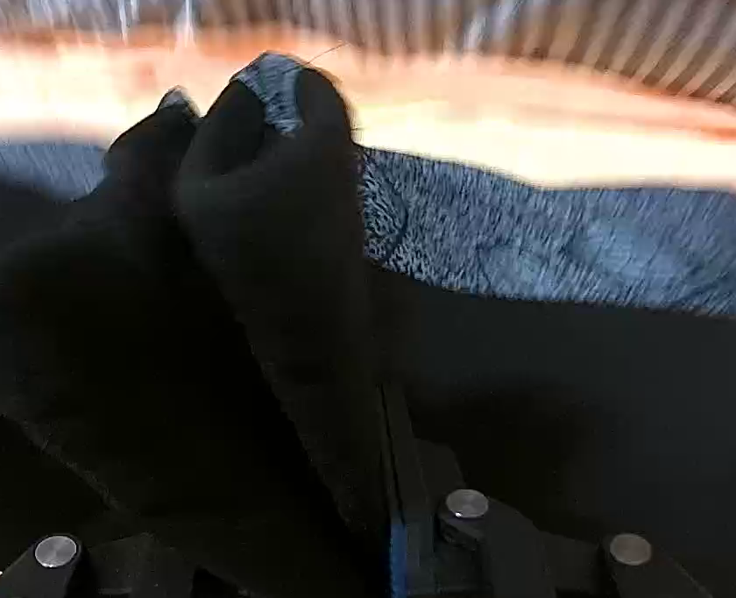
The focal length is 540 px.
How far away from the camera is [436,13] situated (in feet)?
0.657

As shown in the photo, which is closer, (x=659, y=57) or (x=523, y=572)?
(x=523, y=572)

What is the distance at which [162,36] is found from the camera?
0.781 ft

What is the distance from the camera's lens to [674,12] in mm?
166

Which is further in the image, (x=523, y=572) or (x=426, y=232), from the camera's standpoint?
(x=426, y=232)

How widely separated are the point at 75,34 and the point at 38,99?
62 millimetres

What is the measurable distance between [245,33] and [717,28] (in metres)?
0.212

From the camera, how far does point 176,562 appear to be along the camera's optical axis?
65 mm

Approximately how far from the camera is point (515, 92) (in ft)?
0.742

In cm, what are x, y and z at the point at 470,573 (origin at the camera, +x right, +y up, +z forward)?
(1.5, -4.0, 7.0)

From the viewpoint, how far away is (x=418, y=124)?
0.239m

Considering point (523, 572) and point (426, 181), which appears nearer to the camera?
point (523, 572)

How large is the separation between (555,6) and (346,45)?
9.6 centimetres

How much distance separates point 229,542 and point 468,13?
0.208 metres

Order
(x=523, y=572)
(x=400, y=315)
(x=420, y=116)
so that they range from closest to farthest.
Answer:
(x=523, y=572), (x=400, y=315), (x=420, y=116)

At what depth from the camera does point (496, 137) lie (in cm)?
23.1

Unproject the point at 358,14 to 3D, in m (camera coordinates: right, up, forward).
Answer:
(-0.003, 0.122, 0.210)

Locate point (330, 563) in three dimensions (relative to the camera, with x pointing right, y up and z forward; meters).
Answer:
(-0.005, -0.040, 0.075)

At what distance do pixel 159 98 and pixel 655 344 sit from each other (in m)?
0.257

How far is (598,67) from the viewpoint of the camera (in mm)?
208

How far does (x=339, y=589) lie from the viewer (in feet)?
0.244

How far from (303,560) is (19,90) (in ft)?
1.171

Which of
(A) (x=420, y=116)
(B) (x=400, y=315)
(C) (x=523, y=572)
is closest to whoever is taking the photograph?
(C) (x=523, y=572)
